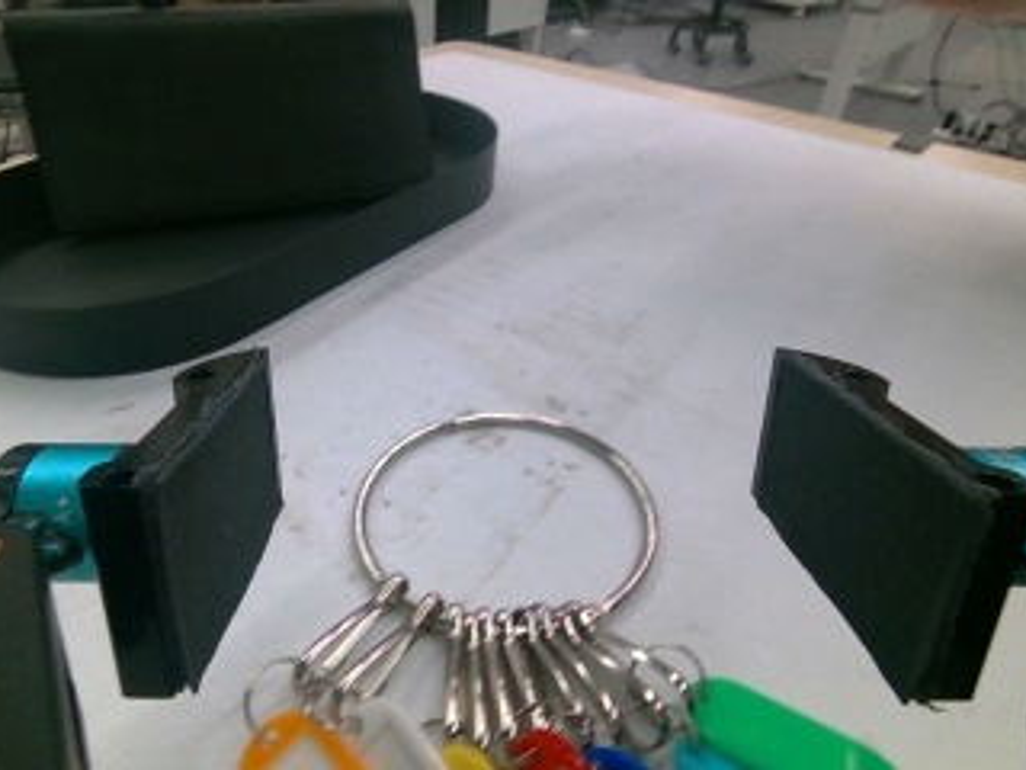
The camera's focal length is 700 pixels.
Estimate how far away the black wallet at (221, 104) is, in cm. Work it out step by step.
Physical size ≈ 18.1 cm
Endpoints: (31, 125), (417, 84)
Size in the image = √((417 - 31)² + (125 - 84)²) = 388 px
Depth = focal length × physical size / size in the image = 700 × 18.1 / 388 = 32.7 cm
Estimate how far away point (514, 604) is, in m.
0.180
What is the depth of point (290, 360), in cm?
25.9
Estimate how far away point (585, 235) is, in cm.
35.1
